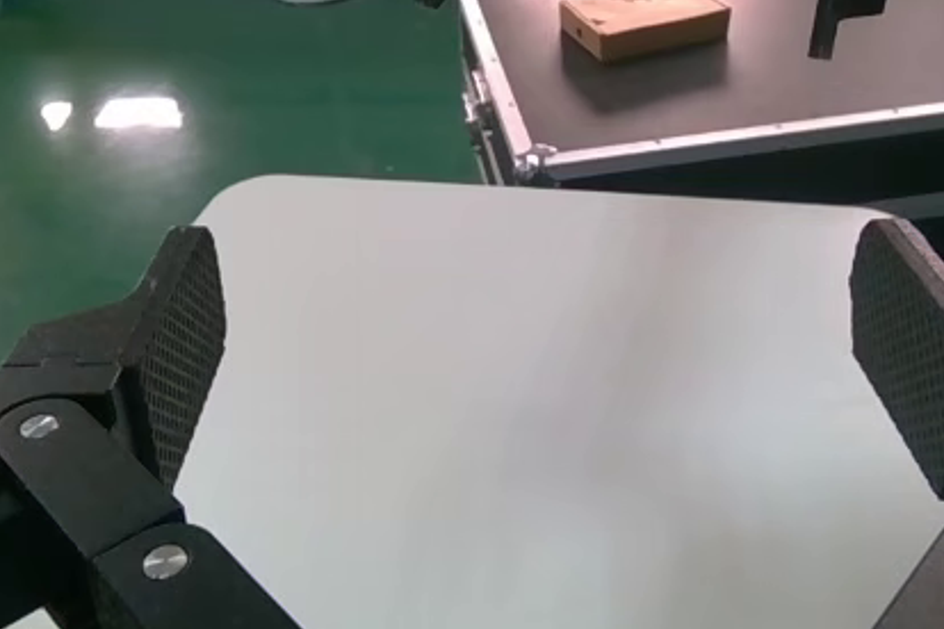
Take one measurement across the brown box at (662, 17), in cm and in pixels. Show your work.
Actual span ≈ 26.3 cm
Endpoints: (568, 35), (725, 6)
Span in pixels = √((725 - 568)² + (35 - 6)²) = 160 px
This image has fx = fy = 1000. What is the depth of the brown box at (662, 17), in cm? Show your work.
Depth = focal length · actual span / span in pixels = 1000 · 26.3 / 160 = 164.4 cm
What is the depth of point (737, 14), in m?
1.680
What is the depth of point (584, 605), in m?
0.516
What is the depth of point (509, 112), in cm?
138.6
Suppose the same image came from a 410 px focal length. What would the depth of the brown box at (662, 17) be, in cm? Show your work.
Depth = focal length · actual span / span in pixels = 410 · 26.3 / 160 = 67.4 cm
